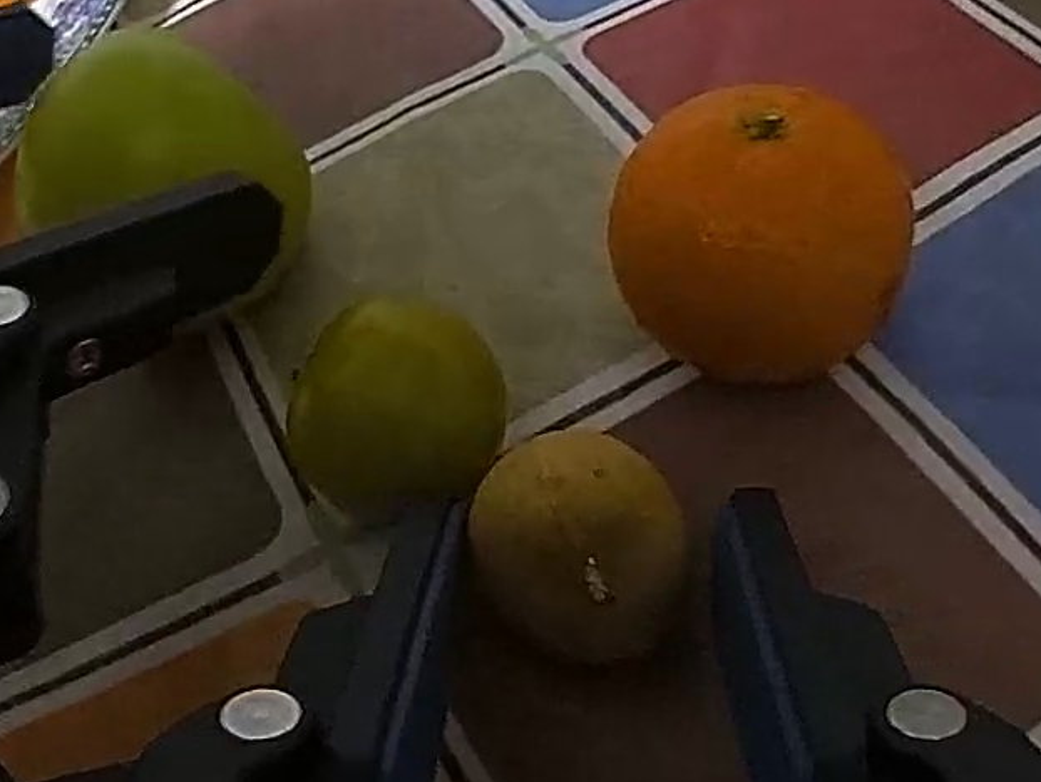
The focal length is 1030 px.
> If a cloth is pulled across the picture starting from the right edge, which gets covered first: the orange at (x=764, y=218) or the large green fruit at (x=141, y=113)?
the orange
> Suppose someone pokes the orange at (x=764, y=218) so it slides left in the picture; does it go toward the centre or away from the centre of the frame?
toward the centre
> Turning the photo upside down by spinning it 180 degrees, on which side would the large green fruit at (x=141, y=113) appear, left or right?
right
